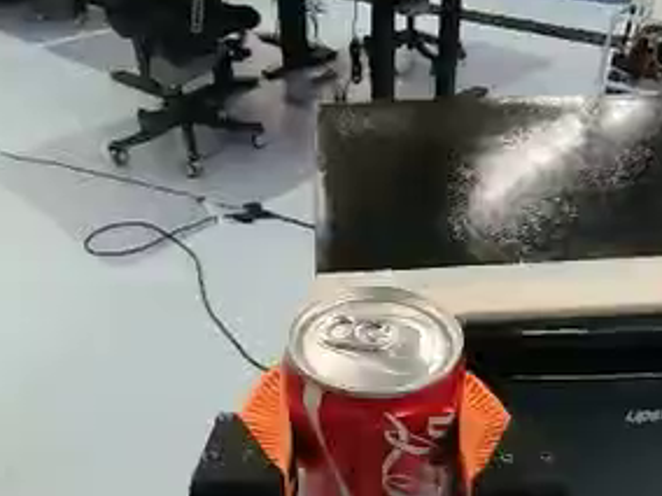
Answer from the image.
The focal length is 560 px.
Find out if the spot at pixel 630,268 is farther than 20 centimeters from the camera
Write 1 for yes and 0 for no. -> 1
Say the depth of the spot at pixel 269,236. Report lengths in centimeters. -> 192.2 centimeters.
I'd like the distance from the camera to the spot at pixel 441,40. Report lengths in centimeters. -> 266.4 centimeters.
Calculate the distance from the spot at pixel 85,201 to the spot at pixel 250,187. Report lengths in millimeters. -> 604 millimeters.
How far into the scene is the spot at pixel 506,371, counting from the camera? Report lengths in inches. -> 13.2 inches.
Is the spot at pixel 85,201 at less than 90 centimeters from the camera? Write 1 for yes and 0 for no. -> 0
